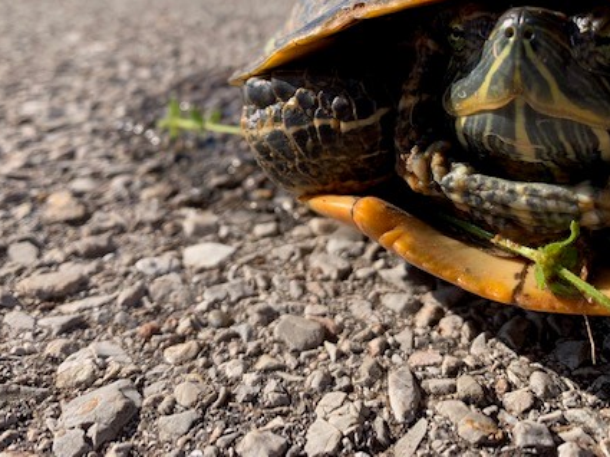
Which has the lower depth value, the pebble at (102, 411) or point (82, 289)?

the pebble at (102, 411)

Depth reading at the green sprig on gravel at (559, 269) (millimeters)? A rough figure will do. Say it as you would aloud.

one hundred sixty-four millimetres

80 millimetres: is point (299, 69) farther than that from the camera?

yes

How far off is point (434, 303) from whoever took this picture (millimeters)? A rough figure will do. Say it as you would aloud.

one hundred ninety millimetres

